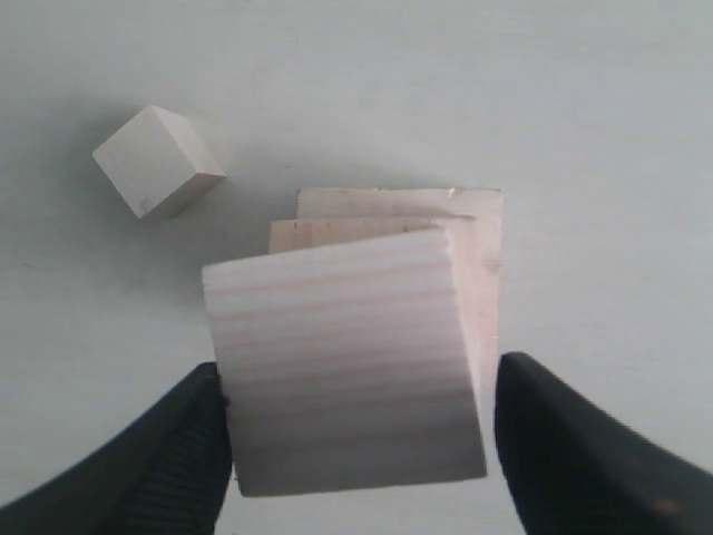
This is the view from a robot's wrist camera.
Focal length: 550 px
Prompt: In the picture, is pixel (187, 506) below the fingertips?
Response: Yep

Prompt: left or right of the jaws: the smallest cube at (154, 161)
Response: Left

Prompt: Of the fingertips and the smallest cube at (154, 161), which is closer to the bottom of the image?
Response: The fingertips

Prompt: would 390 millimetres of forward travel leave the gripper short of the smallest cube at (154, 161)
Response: Nope

